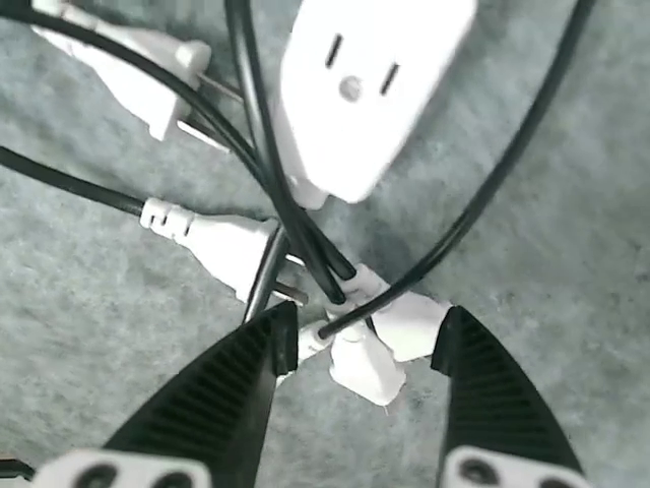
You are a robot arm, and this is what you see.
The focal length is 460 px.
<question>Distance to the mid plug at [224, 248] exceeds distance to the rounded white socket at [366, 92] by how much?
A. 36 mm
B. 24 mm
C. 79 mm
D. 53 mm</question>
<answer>A. 36 mm</answer>
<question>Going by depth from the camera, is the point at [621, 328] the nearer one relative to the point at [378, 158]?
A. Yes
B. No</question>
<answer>B. No</answer>
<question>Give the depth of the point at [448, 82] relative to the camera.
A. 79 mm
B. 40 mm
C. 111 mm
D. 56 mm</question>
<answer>C. 111 mm</answer>
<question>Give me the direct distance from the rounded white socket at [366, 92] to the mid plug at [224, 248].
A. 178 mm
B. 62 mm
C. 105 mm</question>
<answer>B. 62 mm</answer>
